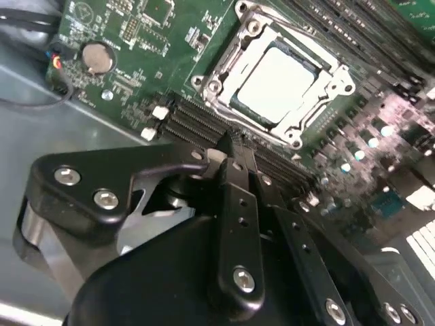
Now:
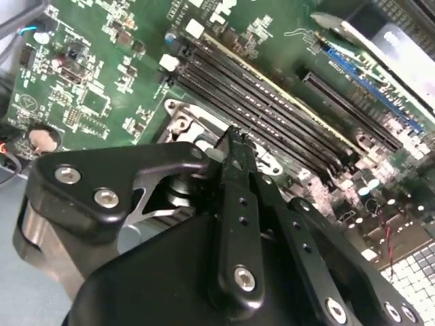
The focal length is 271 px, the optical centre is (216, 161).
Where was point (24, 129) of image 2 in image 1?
[76, 48]
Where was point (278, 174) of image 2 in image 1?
[350, 93]
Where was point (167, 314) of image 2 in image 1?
on the gripper
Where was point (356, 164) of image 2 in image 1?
out of view
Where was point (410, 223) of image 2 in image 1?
out of view
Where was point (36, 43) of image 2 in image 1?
out of view
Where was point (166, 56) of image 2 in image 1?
out of view
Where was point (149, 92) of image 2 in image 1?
out of view
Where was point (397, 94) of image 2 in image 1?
out of view
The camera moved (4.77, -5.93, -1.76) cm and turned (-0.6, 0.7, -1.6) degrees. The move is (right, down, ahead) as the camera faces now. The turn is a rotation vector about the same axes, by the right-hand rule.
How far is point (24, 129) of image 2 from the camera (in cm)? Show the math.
In image 1: (76, 48)
Lens distortion: small
Without the rotation = (76, 48) rotated by (0.6, -0.7, 1.6) degrees = (74, 40)
Disparity in y = 40 - 129 = -89 px
Pixels from centre = 40 - 161 = -121 px
Depth = (focal length * move down - pixels from centre * move ahead) / disparity = (271 * (-5.93) - (-121) * (-1.76)) / (-89) = (-1607.03 - 212.96) / (-89) = -1819.99 / (-89) = 20.4 cm
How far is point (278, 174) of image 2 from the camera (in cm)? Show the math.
In image 1: (350, 93)
Lens distortion: small
Without the rotation = (350, 93) rotated by (0.6, -0.7, 1.6) degrees = (348, 94)
Disparity in y = 94 - 174 = -80 px
Pixels from centre = 94 - 161 = -67 px
Depth = (focal length * move down - pixels from centre * move ahead) / disparity = (271 * (-5.93) - (-67) * (-1.76)) / (-80) = (-1607.03 - 117.92) / (-80) = -1724.95 / (-80) = 21.6 cm
